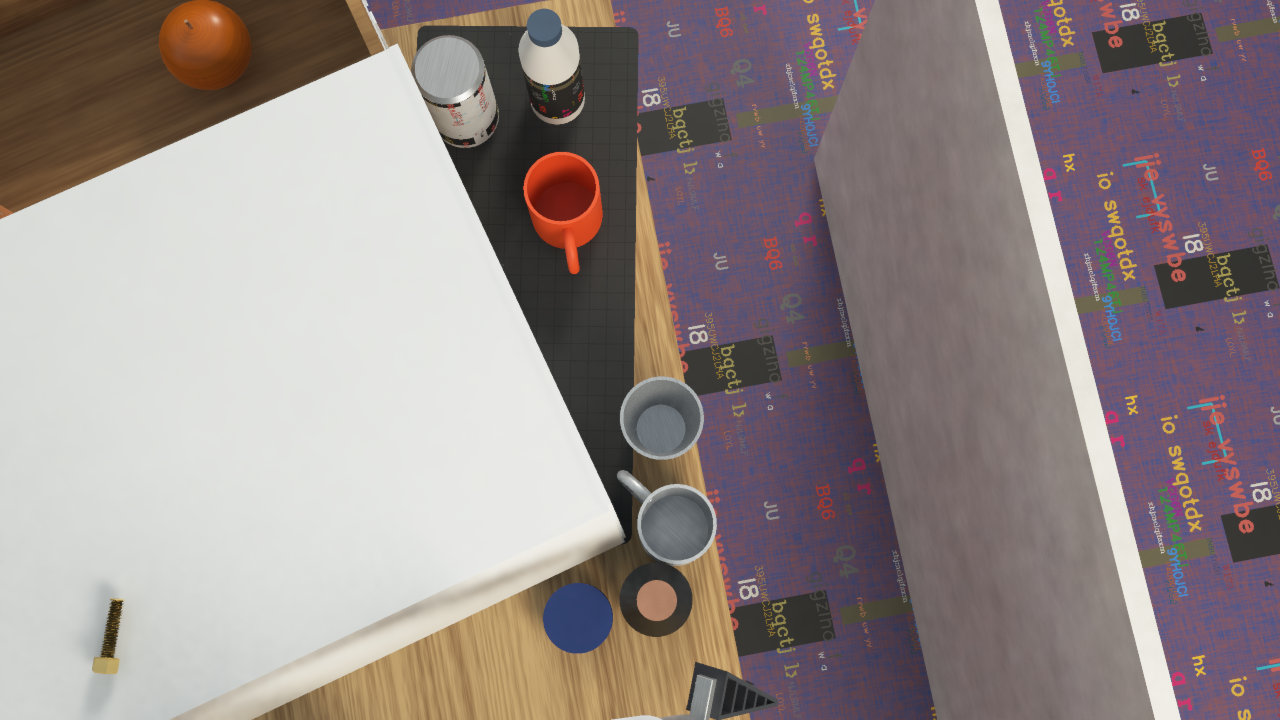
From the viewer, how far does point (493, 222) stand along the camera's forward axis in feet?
4.044

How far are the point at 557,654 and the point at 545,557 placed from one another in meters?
0.340

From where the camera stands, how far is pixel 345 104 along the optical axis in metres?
0.757

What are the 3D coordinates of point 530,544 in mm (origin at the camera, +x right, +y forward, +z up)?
(-62, 710, -104)

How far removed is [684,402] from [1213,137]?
1253 mm

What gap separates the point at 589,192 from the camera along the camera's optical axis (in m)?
1.233

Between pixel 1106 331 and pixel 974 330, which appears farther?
pixel 1106 331

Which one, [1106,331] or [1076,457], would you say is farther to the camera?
[1106,331]

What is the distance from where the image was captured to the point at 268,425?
72.3cm

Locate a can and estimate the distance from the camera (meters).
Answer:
(456, 90), 1.128 meters

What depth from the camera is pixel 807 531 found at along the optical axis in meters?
1.875

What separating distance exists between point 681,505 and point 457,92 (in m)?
0.429

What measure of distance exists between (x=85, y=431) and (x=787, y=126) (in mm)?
1439

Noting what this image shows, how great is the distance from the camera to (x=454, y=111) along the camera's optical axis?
1.148m

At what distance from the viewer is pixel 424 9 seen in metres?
2.028

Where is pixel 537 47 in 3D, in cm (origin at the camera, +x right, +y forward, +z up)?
(-9.0, 110.9, 27.5)

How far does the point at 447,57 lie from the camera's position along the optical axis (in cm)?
113.4

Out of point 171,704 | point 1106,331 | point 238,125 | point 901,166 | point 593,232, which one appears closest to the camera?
point 171,704

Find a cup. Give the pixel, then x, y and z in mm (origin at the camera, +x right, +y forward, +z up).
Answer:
[661,418], at (20, 1193, -55)
